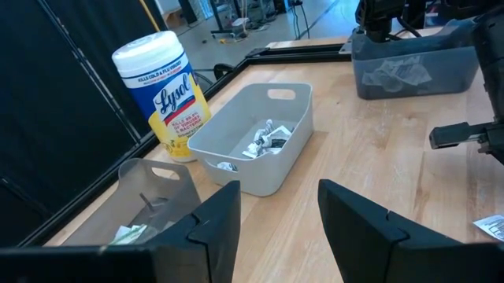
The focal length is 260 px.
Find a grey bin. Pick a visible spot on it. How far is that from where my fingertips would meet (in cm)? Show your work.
Where the fingertips would meet: at (277, 188), depth ~ 11.0 cm
Grey bin: at (217, 144), depth ~ 43.6 cm
Ahead = object depth - fingertip depth = 43.6 - 11.0 = 32.6 cm
Right of the fingertips ~ -7.2 cm
Down from the fingertips ~ -1.9 cm
Distance = sqrt(ahead**2 + right**2 + down**2) = sqrt(32.6**2 + (-7.2)**2 + (-1.9)**2) = 33.4 cm
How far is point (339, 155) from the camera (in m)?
0.391
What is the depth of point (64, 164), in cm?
192.2
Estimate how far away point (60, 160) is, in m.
1.897
